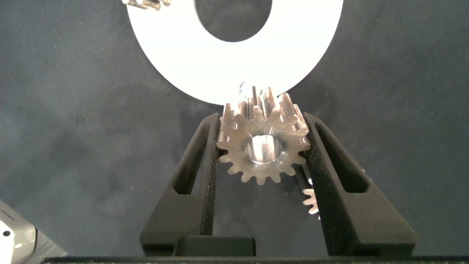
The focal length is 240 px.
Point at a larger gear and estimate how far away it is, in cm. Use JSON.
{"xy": [264, 130], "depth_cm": 10.1}
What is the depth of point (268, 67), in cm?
16.1
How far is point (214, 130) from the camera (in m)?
0.105
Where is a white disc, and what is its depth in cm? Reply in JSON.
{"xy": [206, 64], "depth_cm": 16.3}
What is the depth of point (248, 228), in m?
0.220
